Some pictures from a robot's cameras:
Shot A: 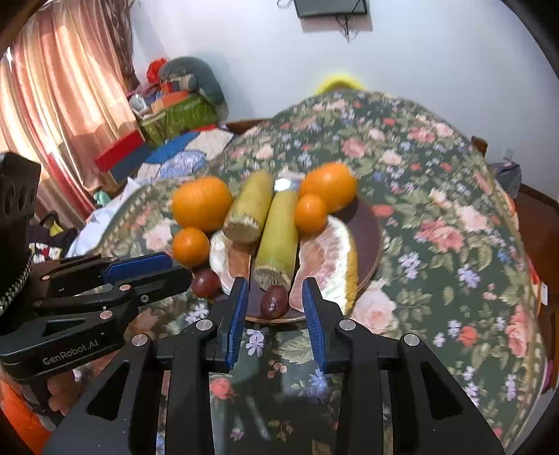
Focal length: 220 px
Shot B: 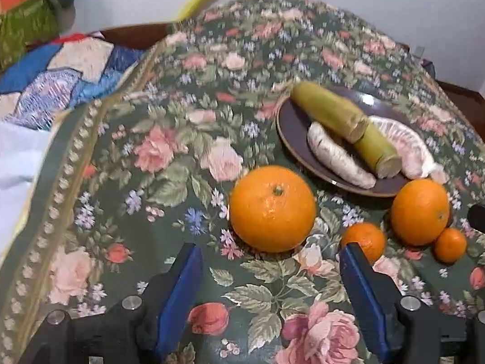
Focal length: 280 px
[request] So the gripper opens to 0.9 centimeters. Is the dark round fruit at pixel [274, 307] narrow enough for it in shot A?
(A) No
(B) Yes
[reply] A
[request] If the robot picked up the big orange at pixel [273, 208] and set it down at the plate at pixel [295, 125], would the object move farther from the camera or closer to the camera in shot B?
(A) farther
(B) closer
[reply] A
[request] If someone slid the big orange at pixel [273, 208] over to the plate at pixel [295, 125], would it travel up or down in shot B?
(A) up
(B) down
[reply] A
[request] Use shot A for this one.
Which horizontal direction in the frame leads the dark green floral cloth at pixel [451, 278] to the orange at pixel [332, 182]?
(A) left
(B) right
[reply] A
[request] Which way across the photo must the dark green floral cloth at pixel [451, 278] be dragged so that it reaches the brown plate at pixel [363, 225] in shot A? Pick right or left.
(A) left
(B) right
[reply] A
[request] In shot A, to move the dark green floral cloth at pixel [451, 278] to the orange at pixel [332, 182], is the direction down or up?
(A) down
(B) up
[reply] B
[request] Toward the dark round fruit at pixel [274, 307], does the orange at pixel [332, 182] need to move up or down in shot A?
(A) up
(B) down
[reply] B
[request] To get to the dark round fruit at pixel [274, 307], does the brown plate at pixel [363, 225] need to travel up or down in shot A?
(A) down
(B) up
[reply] A
